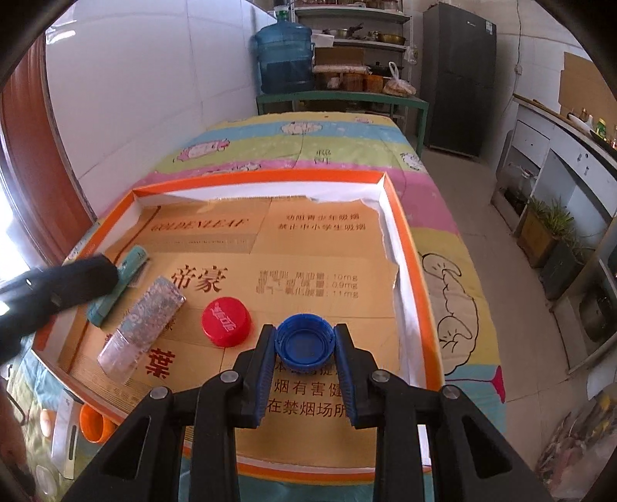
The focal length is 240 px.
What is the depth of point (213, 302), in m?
0.135
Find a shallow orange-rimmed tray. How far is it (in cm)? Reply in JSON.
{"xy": [401, 216], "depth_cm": 15.7}
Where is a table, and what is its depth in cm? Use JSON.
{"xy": [339, 143], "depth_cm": 34.8}
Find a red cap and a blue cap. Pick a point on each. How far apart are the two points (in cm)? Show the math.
Red cap: pixel (226, 321), depth ≈ 12.8 cm
Blue cap: pixel (304, 340), depth ≈ 12.1 cm
Offset in the image plane ≈ 4.5 cm
Depth offset = 12.8 - 12.1 = 0.7 cm
Total distance = √(offset in the image plane² + depth offset²) = √(4.5² + 0.7²) = 4.6 cm
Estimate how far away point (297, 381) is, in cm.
11.8
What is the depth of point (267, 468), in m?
0.080
